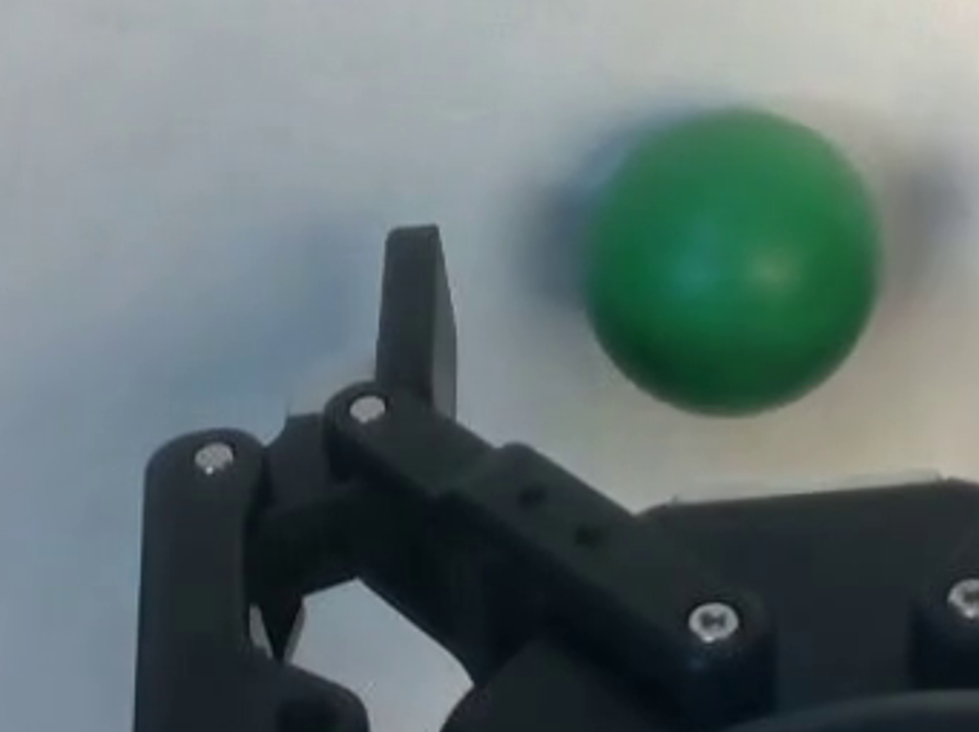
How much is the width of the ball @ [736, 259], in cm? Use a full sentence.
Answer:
The real-world width of the ball @ [736, 259] is close to 4.3cm.
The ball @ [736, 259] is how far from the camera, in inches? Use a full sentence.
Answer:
In this image, the depth of the ball @ [736, 259] is roughly 9.2in.
